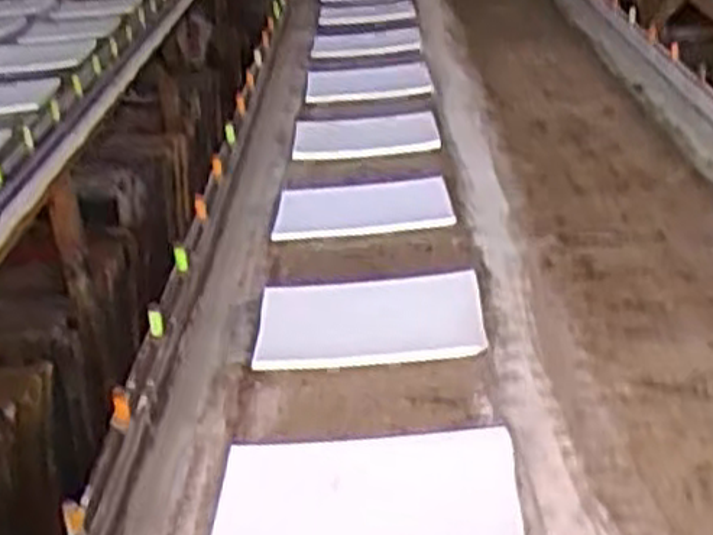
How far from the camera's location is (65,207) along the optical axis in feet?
6.833

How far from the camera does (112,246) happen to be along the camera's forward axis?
2326 millimetres

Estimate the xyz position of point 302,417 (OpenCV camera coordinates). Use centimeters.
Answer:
(-5.4, 15.1, 105.1)

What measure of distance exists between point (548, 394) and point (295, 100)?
1.012 metres

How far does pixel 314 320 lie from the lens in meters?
1.221

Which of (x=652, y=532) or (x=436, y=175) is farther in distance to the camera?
(x=436, y=175)

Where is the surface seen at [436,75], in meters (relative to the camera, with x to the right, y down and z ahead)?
(0.153, -0.369, 2.006)

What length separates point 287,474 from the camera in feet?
3.183

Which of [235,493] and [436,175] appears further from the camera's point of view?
[436,175]

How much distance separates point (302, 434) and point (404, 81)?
1.053m

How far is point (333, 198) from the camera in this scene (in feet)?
4.911

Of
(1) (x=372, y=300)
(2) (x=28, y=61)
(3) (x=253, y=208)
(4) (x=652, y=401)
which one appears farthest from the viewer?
(2) (x=28, y=61)

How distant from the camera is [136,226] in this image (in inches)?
100.47

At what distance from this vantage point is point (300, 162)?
1.672 metres

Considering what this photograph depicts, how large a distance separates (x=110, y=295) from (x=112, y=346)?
0.147 meters

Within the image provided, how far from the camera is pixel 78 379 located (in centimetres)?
200.0

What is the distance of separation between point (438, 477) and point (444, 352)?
0.229 metres

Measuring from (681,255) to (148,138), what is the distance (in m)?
1.733

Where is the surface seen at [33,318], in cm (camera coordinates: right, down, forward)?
(-62.5, 9.9, 201.9)

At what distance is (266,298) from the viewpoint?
4.144ft

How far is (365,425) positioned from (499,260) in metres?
0.428

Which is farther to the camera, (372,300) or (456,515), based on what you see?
(372,300)

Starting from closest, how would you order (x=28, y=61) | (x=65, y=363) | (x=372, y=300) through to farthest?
(x=372, y=300), (x=65, y=363), (x=28, y=61)
